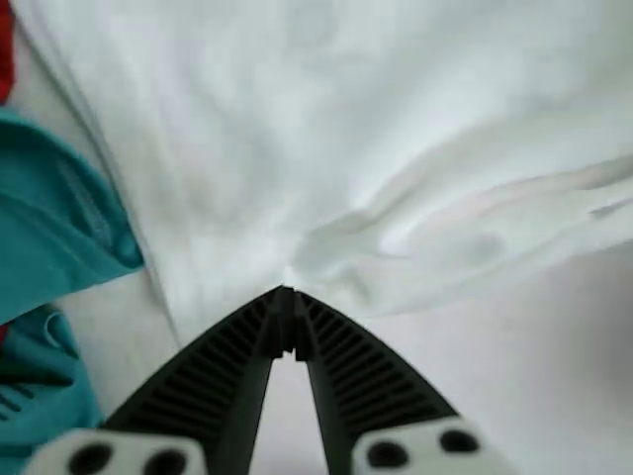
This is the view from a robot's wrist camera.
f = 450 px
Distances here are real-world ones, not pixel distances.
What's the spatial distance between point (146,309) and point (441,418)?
13.5 cm
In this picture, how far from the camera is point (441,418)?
8.3 cm
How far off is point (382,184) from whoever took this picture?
16.0 cm
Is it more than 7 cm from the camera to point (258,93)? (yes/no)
yes
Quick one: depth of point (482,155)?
15.5 cm
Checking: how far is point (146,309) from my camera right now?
18.2 cm
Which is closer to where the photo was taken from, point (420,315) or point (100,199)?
point (100,199)
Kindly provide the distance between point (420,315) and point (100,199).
12.8 cm
